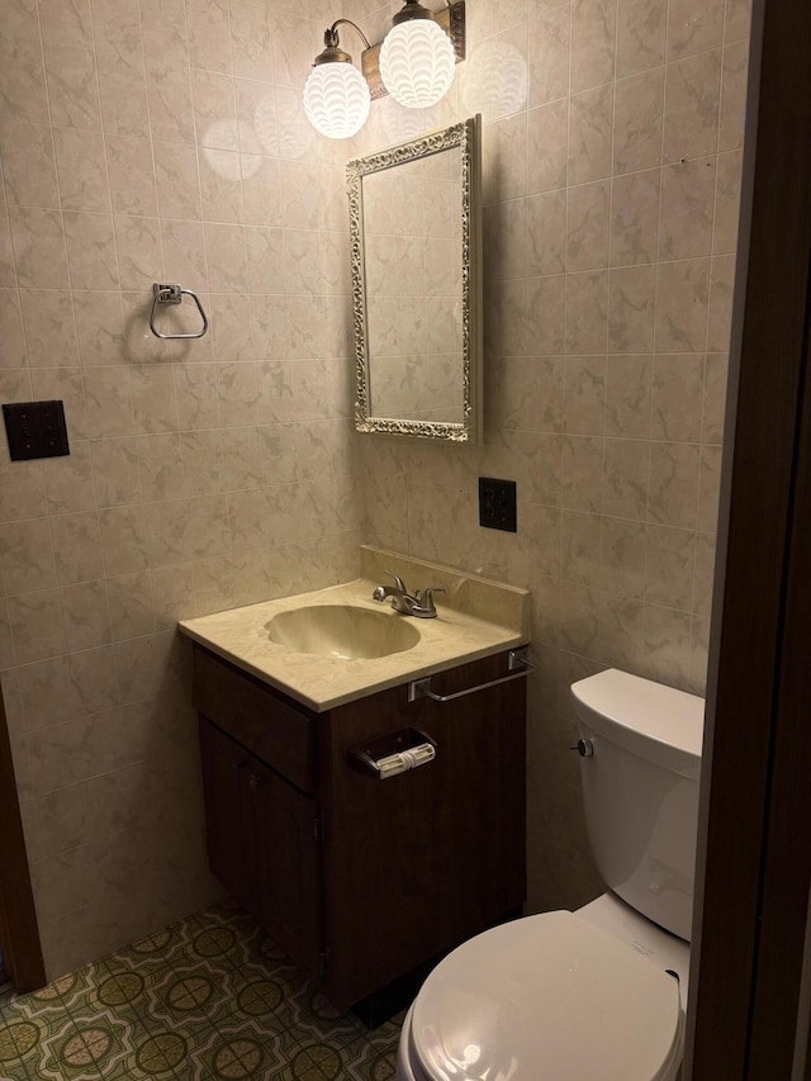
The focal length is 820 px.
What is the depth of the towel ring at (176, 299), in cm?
193.8
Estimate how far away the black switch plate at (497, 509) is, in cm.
198.1
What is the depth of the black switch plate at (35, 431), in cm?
182.9
